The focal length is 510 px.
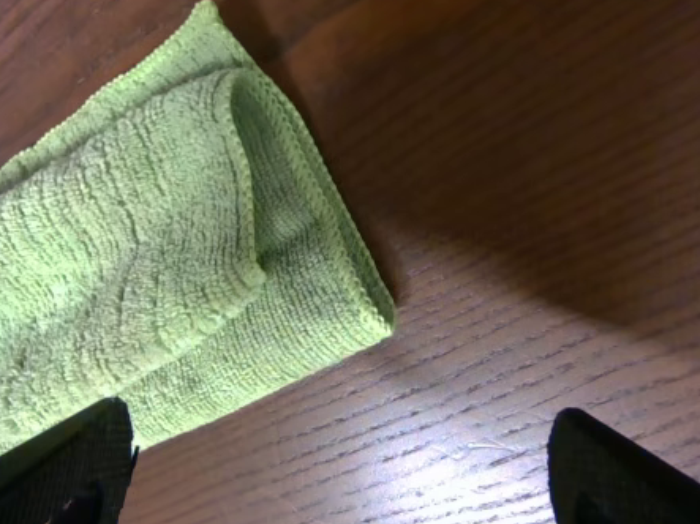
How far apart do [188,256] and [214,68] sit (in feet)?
0.172

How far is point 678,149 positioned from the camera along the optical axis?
0.118 metres

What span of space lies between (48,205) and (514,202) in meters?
0.133

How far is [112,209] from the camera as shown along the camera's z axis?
0.476ft

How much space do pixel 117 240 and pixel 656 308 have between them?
0.474 ft

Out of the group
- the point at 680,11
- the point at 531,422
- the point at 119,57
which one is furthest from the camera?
the point at 119,57

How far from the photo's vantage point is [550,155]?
12.6cm

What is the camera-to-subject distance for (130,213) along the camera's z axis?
0.145 m

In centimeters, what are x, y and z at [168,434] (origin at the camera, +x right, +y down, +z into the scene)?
(-5.7, 5.4, 15.9)

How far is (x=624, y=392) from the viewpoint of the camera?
128 millimetres

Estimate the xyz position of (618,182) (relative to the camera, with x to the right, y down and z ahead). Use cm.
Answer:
(6.4, -1.9, 12.3)

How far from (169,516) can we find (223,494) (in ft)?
0.082

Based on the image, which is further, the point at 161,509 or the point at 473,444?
the point at 161,509

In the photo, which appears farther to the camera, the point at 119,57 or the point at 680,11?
the point at 119,57

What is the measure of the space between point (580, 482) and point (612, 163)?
75mm

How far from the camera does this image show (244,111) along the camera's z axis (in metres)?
0.136

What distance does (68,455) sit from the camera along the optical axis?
0.072 meters

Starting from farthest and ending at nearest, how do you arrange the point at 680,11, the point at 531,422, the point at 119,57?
the point at 119,57 → the point at 531,422 → the point at 680,11

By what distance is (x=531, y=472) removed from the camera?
0.450ft

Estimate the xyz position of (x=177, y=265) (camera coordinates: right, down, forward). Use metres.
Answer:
(-0.048, 0.001, 0.141)

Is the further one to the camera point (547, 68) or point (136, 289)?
point (136, 289)

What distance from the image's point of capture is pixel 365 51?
5.37 inches

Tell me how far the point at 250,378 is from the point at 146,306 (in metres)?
0.036
